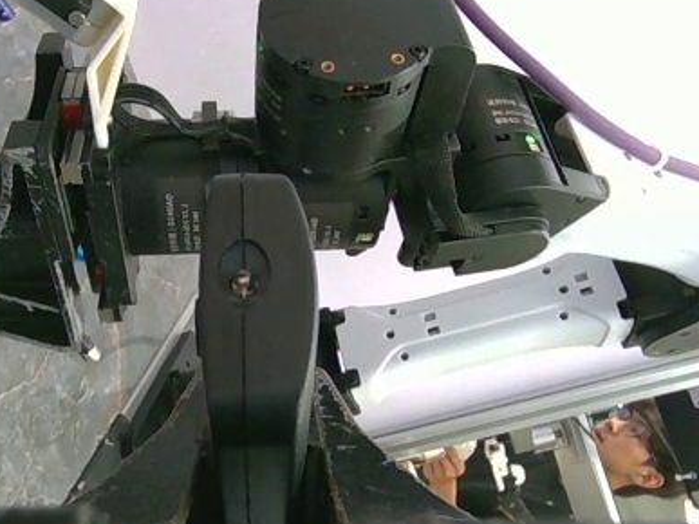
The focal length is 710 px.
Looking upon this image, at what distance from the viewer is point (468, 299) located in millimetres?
501

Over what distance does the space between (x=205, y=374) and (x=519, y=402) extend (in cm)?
86.8

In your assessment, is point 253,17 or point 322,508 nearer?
point 322,508

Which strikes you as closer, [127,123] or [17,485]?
[127,123]

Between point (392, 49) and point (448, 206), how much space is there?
0.08m

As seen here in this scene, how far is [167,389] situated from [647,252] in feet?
1.12

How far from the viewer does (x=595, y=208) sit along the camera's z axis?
342 millimetres

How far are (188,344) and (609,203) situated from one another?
0.39 m

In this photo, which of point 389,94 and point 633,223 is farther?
point 633,223

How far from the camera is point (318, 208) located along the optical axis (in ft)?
0.91

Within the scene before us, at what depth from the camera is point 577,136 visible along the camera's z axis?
0.33 m

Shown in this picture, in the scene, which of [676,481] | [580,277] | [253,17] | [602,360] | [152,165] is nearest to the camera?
[152,165]

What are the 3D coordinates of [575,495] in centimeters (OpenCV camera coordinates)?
(34.9, 36.4, 112.1)

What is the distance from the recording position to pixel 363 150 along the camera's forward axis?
0.25 m

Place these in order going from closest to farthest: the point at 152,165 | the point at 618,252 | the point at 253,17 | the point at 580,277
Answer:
the point at 152,165, the point at 618,252, the point at 580,277, the point at 253,17

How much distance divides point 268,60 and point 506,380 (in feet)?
2.42

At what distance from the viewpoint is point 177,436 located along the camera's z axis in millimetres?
102

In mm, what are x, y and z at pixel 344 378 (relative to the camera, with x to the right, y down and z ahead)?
(-4, 80, 486)

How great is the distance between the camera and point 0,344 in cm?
35.4

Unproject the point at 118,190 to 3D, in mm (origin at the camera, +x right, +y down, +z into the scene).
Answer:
(-87, -27, 259)

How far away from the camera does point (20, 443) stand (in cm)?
34.6

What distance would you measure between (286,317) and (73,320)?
228 mm

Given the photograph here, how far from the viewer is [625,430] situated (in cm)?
107.0
